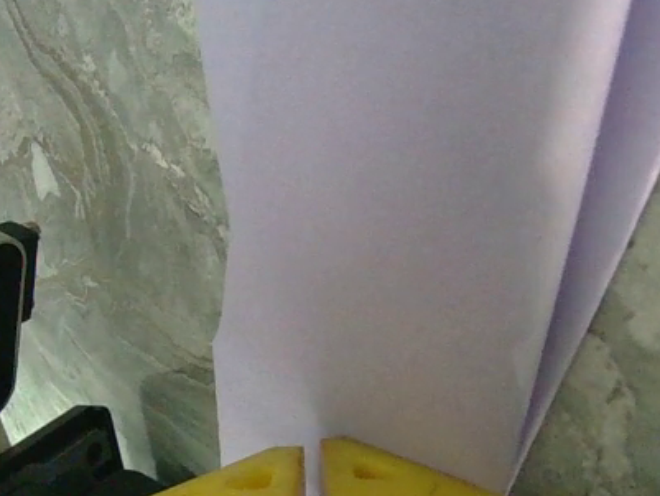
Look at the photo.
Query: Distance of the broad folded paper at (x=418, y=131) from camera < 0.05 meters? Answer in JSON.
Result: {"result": false}
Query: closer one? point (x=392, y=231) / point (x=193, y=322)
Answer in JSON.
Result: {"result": "point (x=392, y=231)"}
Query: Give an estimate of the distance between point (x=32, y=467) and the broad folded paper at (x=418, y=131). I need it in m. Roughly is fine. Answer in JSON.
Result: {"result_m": 0.13}
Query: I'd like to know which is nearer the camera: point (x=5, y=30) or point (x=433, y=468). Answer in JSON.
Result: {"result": "point (x=433, y=468)"}
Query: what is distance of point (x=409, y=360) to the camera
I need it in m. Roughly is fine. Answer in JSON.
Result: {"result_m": 0.09}
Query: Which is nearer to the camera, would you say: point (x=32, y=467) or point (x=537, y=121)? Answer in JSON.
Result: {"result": "point (x=537, y=121)"}
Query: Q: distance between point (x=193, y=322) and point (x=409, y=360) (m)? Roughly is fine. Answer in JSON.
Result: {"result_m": 0.06}
